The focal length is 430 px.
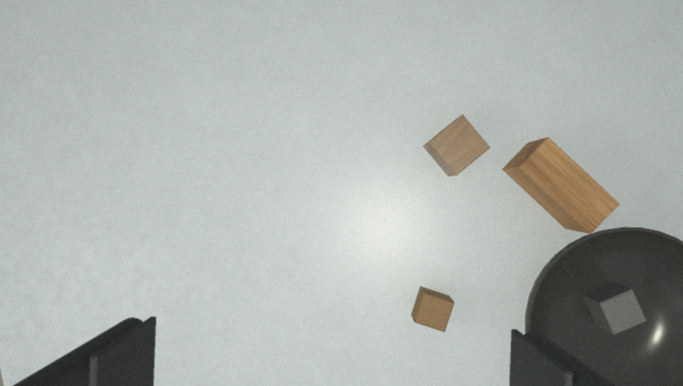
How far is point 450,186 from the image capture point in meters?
0.434

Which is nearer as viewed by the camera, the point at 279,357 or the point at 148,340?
the point at 148,340

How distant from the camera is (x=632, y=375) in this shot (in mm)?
415

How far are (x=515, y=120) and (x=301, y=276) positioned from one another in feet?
0.877

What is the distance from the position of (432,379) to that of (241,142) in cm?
30.9

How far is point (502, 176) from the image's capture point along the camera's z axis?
431 mm

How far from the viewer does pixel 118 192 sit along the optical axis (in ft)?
1.478

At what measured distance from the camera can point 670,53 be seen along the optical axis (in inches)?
16.60

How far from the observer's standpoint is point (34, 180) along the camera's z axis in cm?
45.5

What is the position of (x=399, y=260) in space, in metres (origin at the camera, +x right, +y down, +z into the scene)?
(0.059, 0.069, 0.437)

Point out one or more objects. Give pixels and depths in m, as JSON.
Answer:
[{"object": "block", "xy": [432, 309], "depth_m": 0.407}, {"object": "cube", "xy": [456, 146], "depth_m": 0.393}, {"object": "bowl", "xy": [661, 295], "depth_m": 0.415}]

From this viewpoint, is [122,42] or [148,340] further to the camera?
[122,42]

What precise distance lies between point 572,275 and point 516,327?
76 mm

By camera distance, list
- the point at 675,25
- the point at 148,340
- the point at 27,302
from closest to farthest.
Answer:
1. the point at 148,340
2. the point at 675,25
3. the point at 27,302

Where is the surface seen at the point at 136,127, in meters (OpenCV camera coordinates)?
(-0.211, -0.068, 0.449)

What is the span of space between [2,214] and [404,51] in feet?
1.478

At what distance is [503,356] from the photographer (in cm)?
43.3

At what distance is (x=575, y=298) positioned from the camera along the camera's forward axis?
0.425 metres
